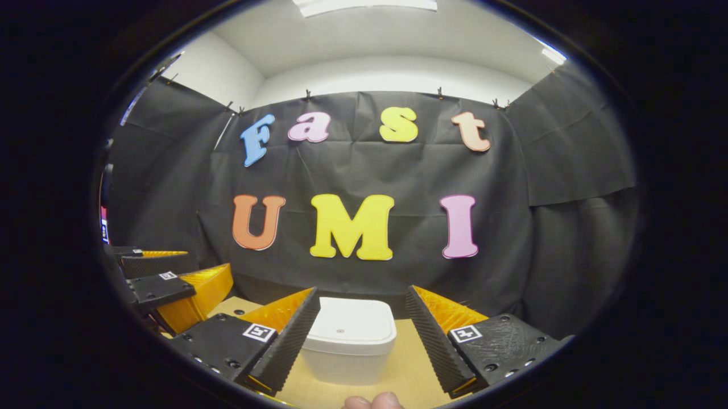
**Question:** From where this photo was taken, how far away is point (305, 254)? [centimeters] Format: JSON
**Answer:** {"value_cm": 76.3}

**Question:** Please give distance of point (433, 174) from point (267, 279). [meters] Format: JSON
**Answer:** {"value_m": 0.935}

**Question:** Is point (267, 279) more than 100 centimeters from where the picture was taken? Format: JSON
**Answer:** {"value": false}

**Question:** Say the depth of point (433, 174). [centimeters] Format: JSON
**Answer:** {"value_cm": 74.4}

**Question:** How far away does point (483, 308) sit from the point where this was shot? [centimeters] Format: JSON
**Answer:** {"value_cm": 64.8}

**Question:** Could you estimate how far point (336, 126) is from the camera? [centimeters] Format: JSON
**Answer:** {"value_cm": 84.2}

